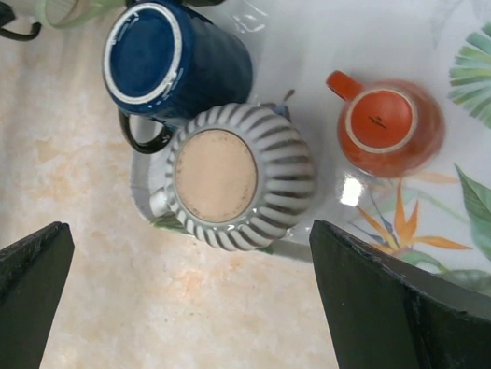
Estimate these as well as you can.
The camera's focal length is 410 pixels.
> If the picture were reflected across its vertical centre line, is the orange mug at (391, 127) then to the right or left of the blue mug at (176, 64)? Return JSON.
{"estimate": "left"}
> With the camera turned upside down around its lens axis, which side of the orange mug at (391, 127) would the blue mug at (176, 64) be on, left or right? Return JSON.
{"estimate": "right"}
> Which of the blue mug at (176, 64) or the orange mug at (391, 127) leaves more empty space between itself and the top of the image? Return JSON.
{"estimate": "the orange mug"}
